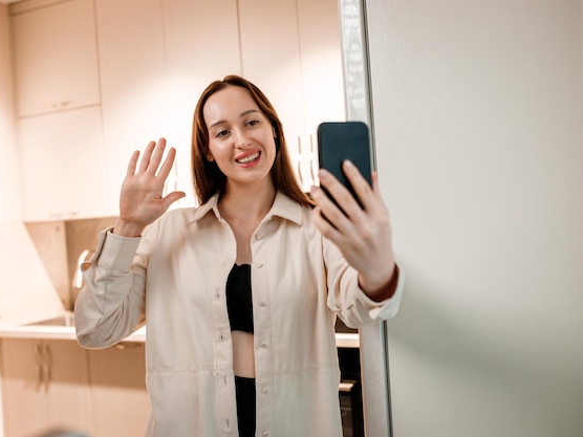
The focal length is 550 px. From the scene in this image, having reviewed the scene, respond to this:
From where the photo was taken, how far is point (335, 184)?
56 centimetres

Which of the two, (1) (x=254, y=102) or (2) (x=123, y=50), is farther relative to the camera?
(2) (x=123, y=50)

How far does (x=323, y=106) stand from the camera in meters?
2.28

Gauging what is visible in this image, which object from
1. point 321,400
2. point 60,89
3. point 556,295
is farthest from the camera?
point 60,89

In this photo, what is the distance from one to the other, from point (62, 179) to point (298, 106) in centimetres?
134

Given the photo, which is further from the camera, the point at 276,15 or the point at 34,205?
the point at 34,205

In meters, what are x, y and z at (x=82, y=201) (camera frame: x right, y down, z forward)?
(-1.05, -0.08, 2.77)

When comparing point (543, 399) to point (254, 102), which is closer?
point (543, 399)

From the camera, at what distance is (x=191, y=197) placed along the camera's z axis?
2.56 m

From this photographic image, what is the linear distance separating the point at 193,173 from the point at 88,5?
1988 millimetres

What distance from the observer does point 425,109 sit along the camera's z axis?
0.66 m

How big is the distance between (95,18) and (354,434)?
7.43 ft

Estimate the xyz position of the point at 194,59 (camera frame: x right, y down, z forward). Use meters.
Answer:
(-0.44, -0.73, 2.53)

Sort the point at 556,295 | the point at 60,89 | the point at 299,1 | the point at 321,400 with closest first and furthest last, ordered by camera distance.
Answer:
the point at 556,295
the point at 321,400
the point at 299,1
the point at 60,89

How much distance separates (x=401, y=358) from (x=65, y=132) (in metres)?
2.56

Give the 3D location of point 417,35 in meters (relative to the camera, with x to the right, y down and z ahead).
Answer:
(0.15, -0.22, 0.66)

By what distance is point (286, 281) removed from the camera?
1.04 m

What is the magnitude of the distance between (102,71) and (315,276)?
2.10m

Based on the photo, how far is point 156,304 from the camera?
108 centimetres

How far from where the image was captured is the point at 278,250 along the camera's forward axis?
1.07 meters

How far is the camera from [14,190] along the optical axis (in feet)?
9.64

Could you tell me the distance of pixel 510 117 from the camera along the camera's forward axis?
0.63 meters

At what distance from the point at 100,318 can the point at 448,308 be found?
66 cm
